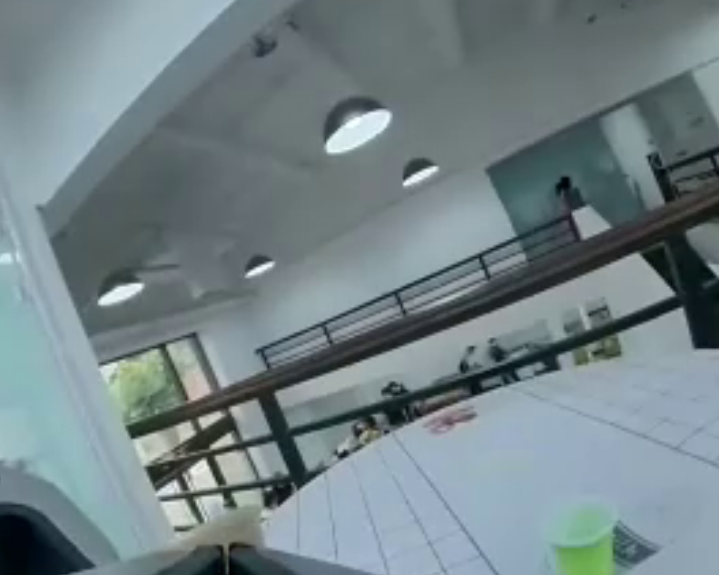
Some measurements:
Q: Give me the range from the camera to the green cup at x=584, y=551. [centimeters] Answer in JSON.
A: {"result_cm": 33.9}
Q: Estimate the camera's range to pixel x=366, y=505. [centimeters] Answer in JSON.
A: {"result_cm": 68.7}
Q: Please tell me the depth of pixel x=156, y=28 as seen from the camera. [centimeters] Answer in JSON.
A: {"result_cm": 135.0}
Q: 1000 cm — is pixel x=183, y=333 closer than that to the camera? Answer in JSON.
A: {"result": true}
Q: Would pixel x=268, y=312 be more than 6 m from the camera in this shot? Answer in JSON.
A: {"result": true}
